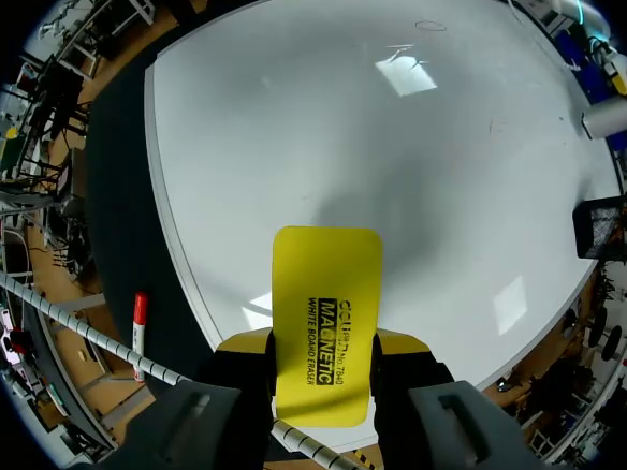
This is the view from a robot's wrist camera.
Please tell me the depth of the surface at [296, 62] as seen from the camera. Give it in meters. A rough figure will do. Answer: I'd say 0.18 meters.
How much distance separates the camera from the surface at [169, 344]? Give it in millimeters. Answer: The camera is 190 millimeters from the surface at [169, 344].
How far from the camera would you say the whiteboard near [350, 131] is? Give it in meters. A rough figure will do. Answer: 0.17 meters or so.
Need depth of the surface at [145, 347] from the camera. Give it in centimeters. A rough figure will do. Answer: Roughly 19 centimeters from the viewpoint.
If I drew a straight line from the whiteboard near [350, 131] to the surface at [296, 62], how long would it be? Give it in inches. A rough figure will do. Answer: That's roughly 4 inches.
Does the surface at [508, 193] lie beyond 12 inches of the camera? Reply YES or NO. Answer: NO.
